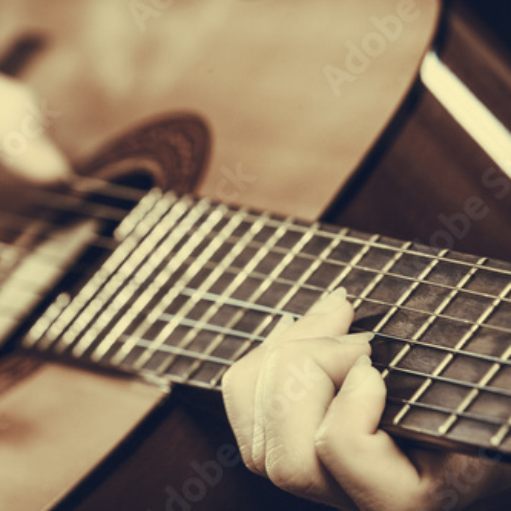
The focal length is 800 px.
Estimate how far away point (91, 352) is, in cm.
26.2
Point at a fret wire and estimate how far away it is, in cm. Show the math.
Position in the image: (425, 329)
Edges: (395, 422), (481, 258)
Size in the image = sqrt((481 - 395)**2 + (422 - 258)**2) = 185 px
Real size ~ 5.0 cm
Distance = focal length * real size / size in the image = 800 * 5.0 / 185 = 21.6 cm
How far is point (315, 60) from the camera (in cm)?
28.8
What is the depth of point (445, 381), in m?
0.205
